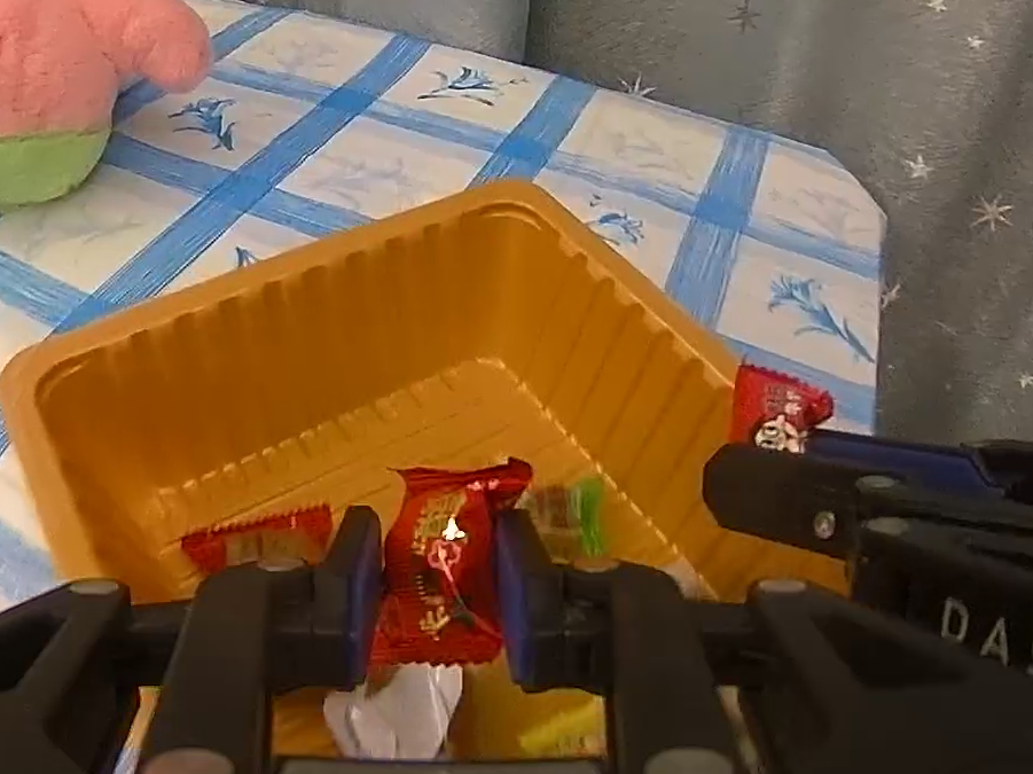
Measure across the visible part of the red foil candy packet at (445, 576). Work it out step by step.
True size ≈ 3.5 cm
Endpoints: (430, 663), (464, 472)
Size in pixels = sqrt((464 - 430)^2 + (663 - 472)^2) = 194 px
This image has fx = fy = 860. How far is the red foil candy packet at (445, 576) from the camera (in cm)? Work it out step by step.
Depth = focal length * true size / size in pixels = 860 * 3.5 / 194 = 15.5 cm
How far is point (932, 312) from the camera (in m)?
0.628
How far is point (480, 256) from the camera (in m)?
0.331
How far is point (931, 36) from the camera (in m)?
0.461
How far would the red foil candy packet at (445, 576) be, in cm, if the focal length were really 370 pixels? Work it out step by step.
Depth = focal length * true size / size in pixels = 370 * 3.5 / 194 = 6.7 cm
